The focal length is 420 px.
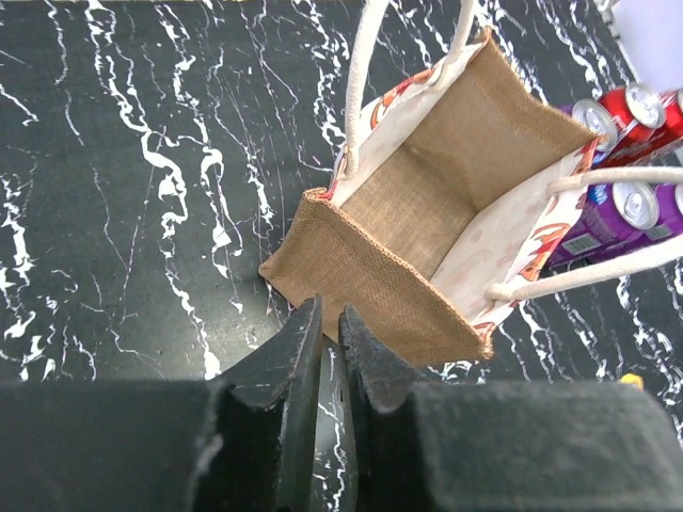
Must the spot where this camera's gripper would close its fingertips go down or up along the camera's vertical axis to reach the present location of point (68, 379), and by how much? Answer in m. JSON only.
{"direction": "down", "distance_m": 0.066}

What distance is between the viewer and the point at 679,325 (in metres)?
0.513

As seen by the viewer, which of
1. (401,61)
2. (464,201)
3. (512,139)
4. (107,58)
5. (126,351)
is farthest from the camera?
(401,61)

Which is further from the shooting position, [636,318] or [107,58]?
[636,318]

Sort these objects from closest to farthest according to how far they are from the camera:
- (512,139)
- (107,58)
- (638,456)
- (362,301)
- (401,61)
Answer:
(638,456) → (362,301) → (512,139) → (107,58) → (401,61)

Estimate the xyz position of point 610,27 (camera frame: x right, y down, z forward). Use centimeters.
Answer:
(46.5, -38.9, 69.4)

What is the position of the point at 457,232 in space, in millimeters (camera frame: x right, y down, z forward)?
(128, -28, 435)

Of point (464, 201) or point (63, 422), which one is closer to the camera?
point (63, 422)

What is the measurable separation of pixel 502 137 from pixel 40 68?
1.291 feet

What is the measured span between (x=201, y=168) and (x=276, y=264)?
4.96 inches

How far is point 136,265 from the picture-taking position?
1.081ft

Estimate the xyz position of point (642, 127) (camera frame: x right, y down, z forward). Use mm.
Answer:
(312, -133, 417)

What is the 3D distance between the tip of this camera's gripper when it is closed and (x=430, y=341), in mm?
135

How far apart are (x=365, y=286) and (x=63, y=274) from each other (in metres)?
0.228

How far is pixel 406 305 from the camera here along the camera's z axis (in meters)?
0.253

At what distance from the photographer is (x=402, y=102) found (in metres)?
0.301

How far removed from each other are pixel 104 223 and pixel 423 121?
0.294m

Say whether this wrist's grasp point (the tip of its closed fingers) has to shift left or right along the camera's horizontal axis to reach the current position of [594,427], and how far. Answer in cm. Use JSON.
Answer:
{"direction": "right", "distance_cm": 2.2}

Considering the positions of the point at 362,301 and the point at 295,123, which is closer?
the point at 362,301

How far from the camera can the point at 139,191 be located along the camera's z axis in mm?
347

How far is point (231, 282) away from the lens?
1.148ft

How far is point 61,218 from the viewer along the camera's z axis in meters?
0.321

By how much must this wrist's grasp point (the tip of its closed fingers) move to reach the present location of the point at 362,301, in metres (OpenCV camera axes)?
(0.021, 0.009, 0.128)

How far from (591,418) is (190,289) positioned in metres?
0.335

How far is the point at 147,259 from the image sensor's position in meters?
0.334

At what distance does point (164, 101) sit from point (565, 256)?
42.1 centimetres

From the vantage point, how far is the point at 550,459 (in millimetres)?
30
